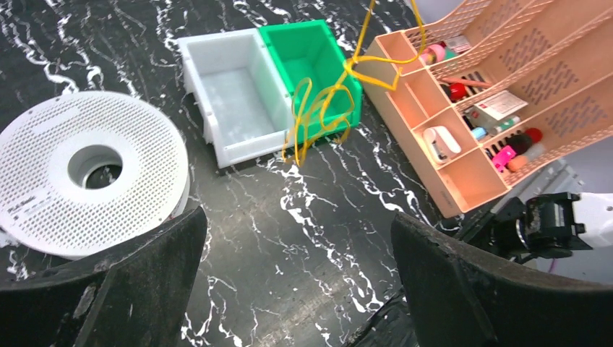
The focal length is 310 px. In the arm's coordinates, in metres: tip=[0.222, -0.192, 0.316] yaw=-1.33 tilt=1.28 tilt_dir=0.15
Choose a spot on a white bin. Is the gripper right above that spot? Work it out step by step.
White bin: at (235, 84)
Where the gripper would land: (230, 271)
Error right in the picture ≈ -0.018 m
Error up in the picture ≈ 0.294 m
Picture right, in the arm's axes = (cos(yaw), sin(yaw)) = (cos(-1.33), sin(-1.33)) = (0.238, -0.971)
Picture up, in the arm's axes = (-sin(yaw), cos(yaw)) = (0.971, 0.238)
Move = error right × picture right + error up × picture up = -0.018 × (0.238, -0.971) + 0.294 × (0.971, 0.238) = (0.281, 0.087) m
Goal = tip + move = (0.222, -0.192) + (0.281, 0.087) = (0.503, -0.105) m
Distance to move = √(0.281² + 0.087²) = 0.294 m
Lined up (within 0.02 m)? 0.294 ≥ 0.02, so no
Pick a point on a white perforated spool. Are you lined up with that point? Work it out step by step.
White perforated spool: at (66, 220)
Where the gripper would land: (230, 271)
Error right in the picture ≈ -0.179 m
Error up in the picture ≈ 0.039 m
Picture right, in the arm's axes = (cos(yaw), sin(yaw)) = (cos(-1.33), sin(-1.33)) = (0.238, -0.971)
Picture up, in the arm's axes = (-sin(yaw), cos(yaw)) = (0.971, 0.238)
Move = error right × picture right + error up × picture up = -0.179 × (0.238, -0.971) + 0.039 × (0.971, 0.238) = (-0.005, 0.183) m
Goal = tip + move = (0.222, -0.192) + (-0.005, 0.183) = (0.217, -0.009) m
Distance to move = √((-0.005)² + 0.183²) = 0.183 m
Lined up (within 0.02 m)? 0.183 ≥ 0.02, so no
